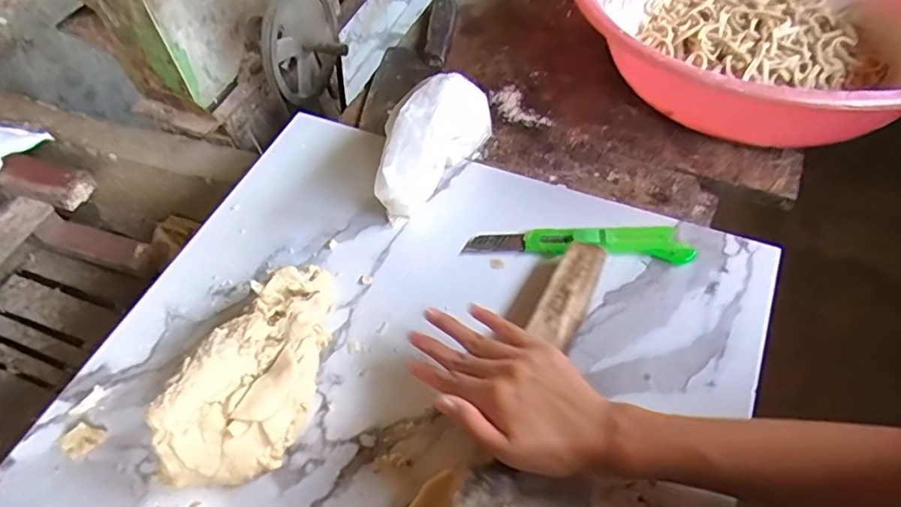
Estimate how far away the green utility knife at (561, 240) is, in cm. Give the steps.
Edges: (462, 248), (696, 248)
Physical size across the view ≈ 20.4 cm
Size in pixels = 696 − 462 = 234 px
Focal length ≈ 570 px
Distance from the camera = focal length × physical size ÷ size in pixels = 570 × 20.4 ÷ 234 = 49.7 cm
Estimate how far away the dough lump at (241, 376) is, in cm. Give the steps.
Edges: (329, 273), (171, 484)
Physical size across the view ≈ 19.6 cm
Size in pixels = √((329 − 171)² + (484 − 273)²) = 264 px
Distance from the camera = focal length × physical size ÷ size in pixels = 570 × 19.6 ÷ 264 = 42.3 cm
